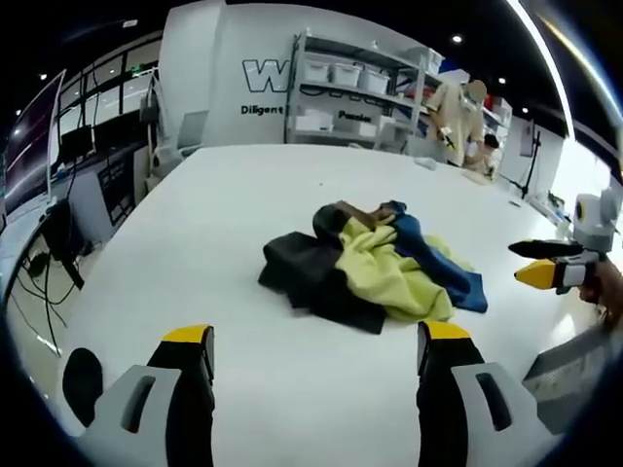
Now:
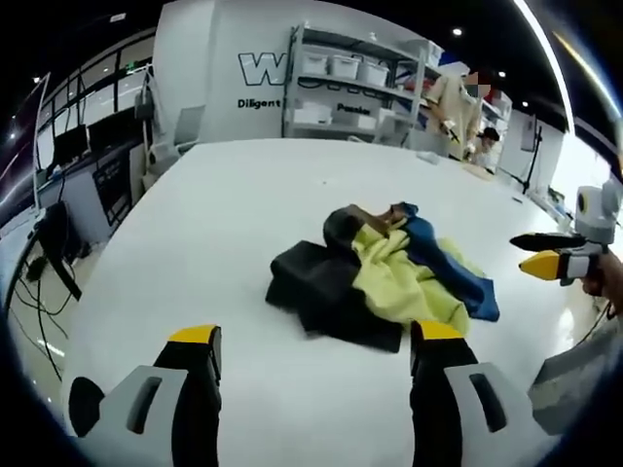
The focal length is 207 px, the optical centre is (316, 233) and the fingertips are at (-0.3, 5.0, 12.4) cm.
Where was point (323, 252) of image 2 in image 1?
[313, 241]
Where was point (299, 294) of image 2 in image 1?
[287, 276]
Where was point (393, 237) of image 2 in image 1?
[380, 231]
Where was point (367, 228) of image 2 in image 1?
[354, 221]
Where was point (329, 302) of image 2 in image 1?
[314, 283]
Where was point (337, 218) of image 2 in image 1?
[326, 212]
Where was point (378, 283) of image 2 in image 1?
[360, 269]
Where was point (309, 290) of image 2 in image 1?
[296, 273]
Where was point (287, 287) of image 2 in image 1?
[277, 268]
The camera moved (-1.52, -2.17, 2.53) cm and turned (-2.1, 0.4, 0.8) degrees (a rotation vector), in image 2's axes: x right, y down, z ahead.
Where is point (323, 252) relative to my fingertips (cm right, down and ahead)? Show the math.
Same point in image 1: (313, 241)
Lens distortion: small
Corrected for the turn = (313, 241) rotated by (2.1, -0.4, -0.8) degrees = (312, 233)
Parallax in y = 233 - 252 = -19 px
Pixels from centre = 233 - 233 = 0 px
Depth = (focal length × move down - pixels from centre × move ahead) / parallax = (207 × (-2.17) - 0 × 2.53) / (-19) = (-449.19 - 0) / (-19) = -449.19 / (-19) = 23.6 cm
Right of the camera = (x - centre x) × depth / focal length = (323 - 316) × 23.6 / 207 = 0.8 cm
Down from the camera = (y - centre y) × depth / focal length = (252 - 233) × 23.6 / 207 = 2.2 cm
From the fingertips = (right, down, depth) - fingertips = (0.8, 2.2, 23.6) - (-0.3, 5.0, 12.4) = (1.1, -2.8, 11.2) cm
Between the fingers? no
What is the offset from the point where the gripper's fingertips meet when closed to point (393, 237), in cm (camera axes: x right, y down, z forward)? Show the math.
Same point in image 1: (380, 231)
Lens distortion: too large to triangulate
Depth by eye ≈ 28.5 cm
Right of the camera ≈ 11.3 cm
Down from the camera ≈ 0.7 cm
From the fingertips = (right, down, depth) - fingertips = (11.3, 0.7, 28.5) - (-0.3, 5.0, 12.4) = (11.6, -4.3, 16.1) cm
Between the fingers? no
